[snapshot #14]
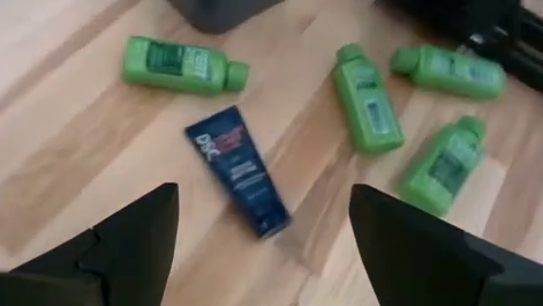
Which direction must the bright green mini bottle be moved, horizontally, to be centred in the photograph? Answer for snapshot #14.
Right.

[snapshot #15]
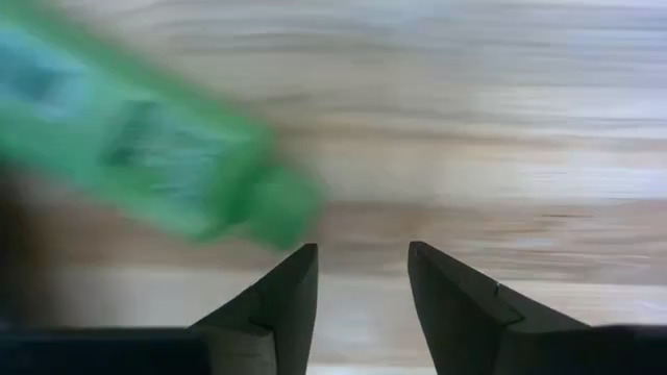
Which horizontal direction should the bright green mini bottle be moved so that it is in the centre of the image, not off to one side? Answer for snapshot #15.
Right.

